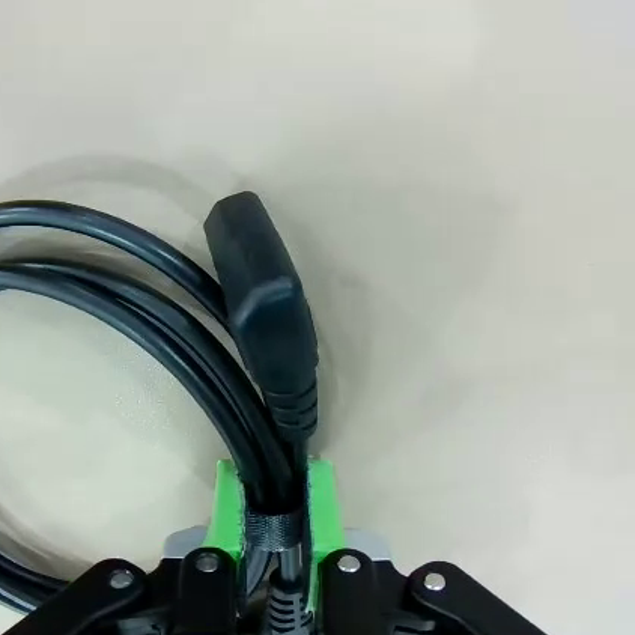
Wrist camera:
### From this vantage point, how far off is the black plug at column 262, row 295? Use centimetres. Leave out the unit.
10.4

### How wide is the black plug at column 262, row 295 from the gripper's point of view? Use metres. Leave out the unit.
0.016

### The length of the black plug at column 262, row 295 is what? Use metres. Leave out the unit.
0.060

